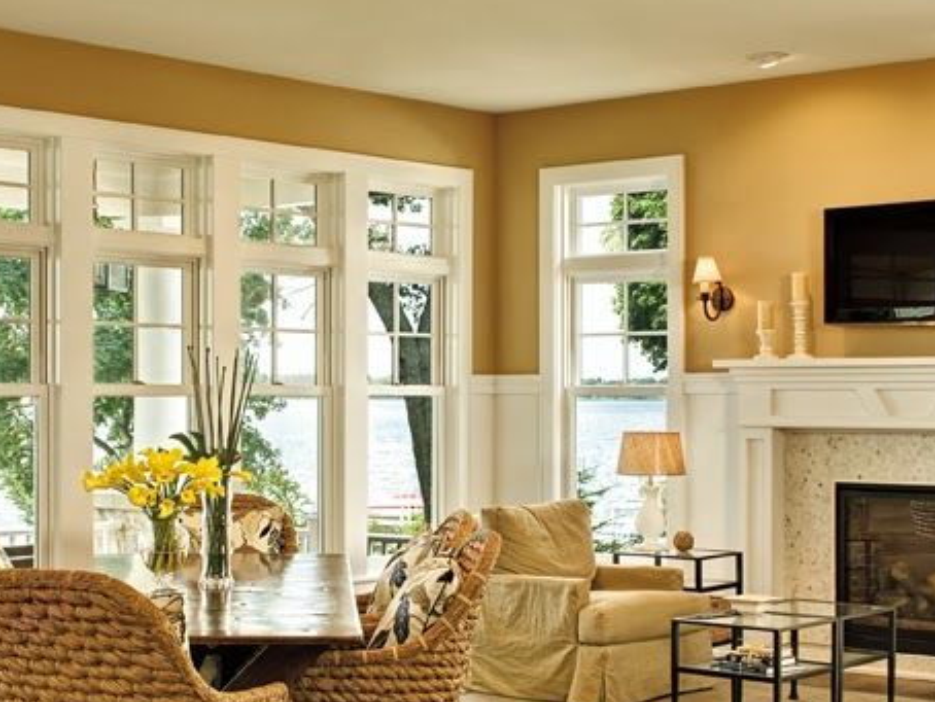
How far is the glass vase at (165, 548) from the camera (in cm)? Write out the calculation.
Edge pixels: (166, 517), (164, 588)
Physical size ≈ 21.0 cm
Size in the image = √((166 − 164)² + (588 − 517)²) = 71 px
Focal length ≈ 1810 px
Depth = focal length × physical size / size in the image = 1810 × 21.0 / 71 = 535.4 cm
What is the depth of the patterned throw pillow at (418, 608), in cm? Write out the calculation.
Edge pixels: (451, 558), (382, 649)
Physical size ≈ 30.8 cm
Size in the image = √((451 − 382)² + (649 − 558)²) = 114 px
Depth = focal length × physical size / size in the image = 1810 × 30.8 / 114 = 489.0 cm
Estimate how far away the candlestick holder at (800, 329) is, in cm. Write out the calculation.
Edge pixels: (800, 300), (801, 358)
Physical size ≈ 27.4 cm
Size in the image = √((801 − 800)² + (358 − 300)²) = 58 px
Depth = focal length × physical size / size in the image = 1810 × 27.4 / 58 = 855.1 cm
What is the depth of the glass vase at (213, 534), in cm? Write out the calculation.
Edge pixels: (218, 481), (218, 591)
Physical size ≈ 33.1 cm
Size in the image = 591 − 481 = 110 px
Depth = focal length × physical size / size in the image = 1810 × 33.1 / 110 = 544.6 cm
